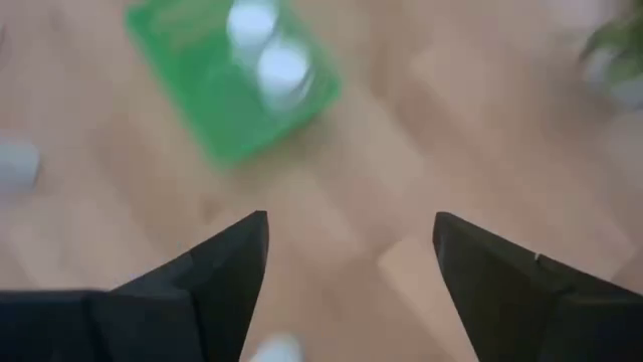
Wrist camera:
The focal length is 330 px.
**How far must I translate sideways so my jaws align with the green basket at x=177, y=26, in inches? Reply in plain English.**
The arm's lateral step to align the jaws with the green basket is 5.5 inches left.

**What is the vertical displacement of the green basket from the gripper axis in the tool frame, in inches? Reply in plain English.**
Seen from the wrist camera, the green basket sits off the gripper axis vertically, at 3.3 inches up.

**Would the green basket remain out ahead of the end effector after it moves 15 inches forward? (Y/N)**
N

